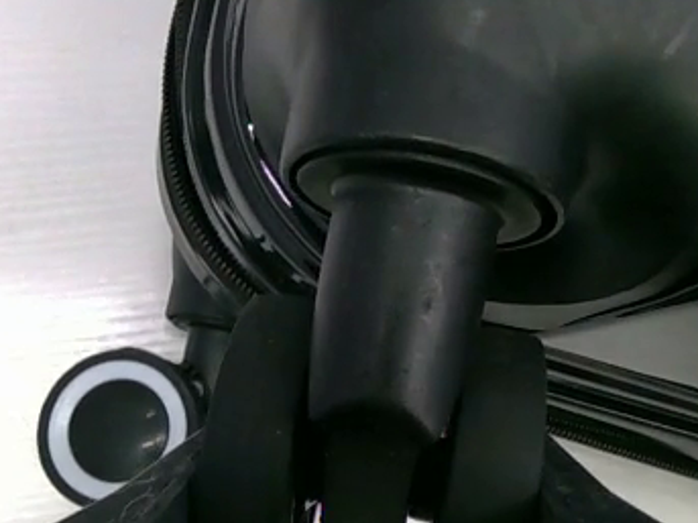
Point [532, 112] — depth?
Looks like 10.5 cm.
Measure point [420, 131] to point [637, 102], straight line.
3.8 cm
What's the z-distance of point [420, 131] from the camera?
10.0 cm or so.
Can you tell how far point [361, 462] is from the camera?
11.1 cm.
